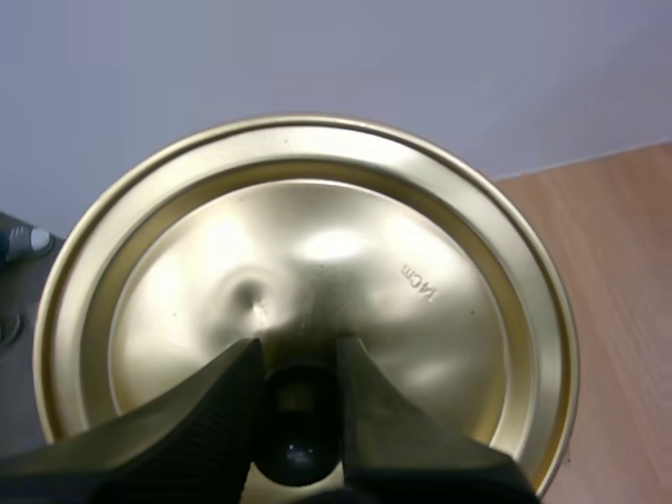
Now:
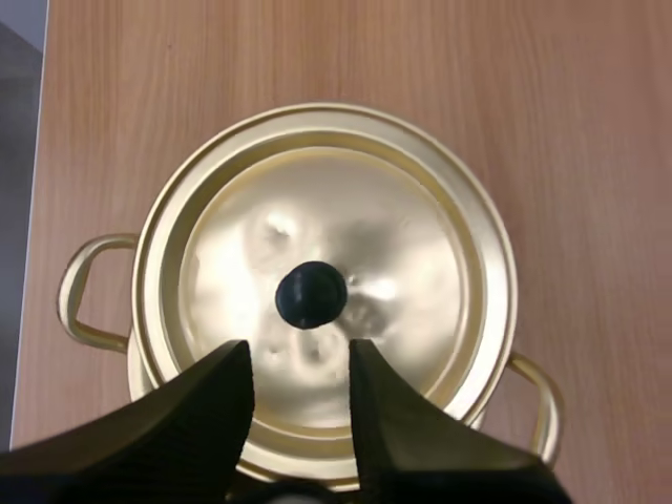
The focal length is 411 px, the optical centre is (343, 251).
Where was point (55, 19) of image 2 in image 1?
hidden
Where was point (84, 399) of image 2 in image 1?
out of view
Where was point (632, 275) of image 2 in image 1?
[597, 416]
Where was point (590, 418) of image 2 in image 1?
out of view
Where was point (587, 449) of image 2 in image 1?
out of view
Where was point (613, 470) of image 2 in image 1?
out of view
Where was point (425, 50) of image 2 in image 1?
hidden
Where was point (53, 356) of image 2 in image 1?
out of view
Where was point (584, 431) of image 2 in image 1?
out of view
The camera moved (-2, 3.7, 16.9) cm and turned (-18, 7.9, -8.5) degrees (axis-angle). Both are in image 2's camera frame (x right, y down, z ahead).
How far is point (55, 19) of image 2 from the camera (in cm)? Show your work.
Match in image 1: hidden, so can't triangulate
Depth by eye ≈ 29.8 cm
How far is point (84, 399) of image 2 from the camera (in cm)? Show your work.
Match in image 1: out of view, so can't triangulate
Depth by eye ≈ 26.0 cm
